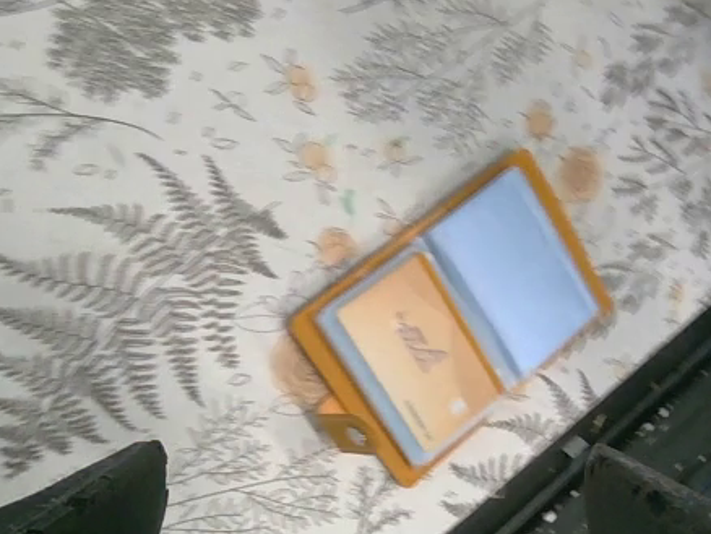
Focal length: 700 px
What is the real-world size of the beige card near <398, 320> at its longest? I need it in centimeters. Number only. 8.4
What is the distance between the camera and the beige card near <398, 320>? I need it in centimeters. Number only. 33.5
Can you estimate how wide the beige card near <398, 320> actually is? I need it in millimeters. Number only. 51
